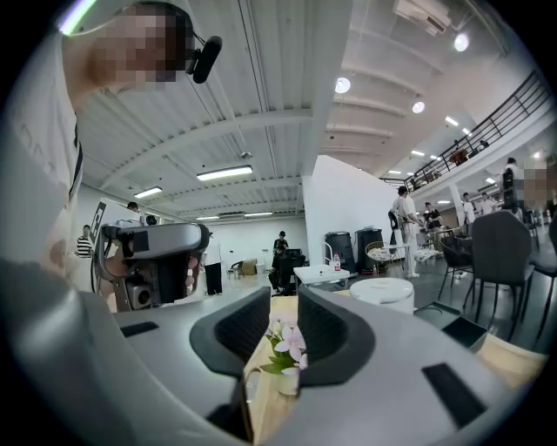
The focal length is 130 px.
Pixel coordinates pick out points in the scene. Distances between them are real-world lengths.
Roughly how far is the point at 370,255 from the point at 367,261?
2.268 feet

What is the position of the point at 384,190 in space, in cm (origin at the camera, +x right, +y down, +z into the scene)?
(330.0, -104.1, 350.6)

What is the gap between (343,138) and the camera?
17.909 ft

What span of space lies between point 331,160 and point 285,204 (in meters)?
2.282

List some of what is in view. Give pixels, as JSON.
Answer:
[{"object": "kettle", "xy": [384, 293]}]

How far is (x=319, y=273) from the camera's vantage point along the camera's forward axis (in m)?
1.483

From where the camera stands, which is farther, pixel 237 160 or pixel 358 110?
pixel 358 110

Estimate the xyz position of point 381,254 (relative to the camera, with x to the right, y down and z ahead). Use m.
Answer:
(1.688, 0.534, 1.859)

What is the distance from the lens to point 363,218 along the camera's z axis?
318.9 cm

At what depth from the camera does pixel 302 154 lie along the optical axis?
242.6 centimetres

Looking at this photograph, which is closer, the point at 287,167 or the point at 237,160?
the point at 237,160

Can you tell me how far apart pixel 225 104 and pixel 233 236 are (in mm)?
4839

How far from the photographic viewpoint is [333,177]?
3.289 m

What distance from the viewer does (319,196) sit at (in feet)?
10.198

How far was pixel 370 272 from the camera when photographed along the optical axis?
240.4 centimetres

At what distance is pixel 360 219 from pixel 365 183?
1217mm

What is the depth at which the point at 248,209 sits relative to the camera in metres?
4.952

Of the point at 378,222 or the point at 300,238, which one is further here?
the point at 300,238
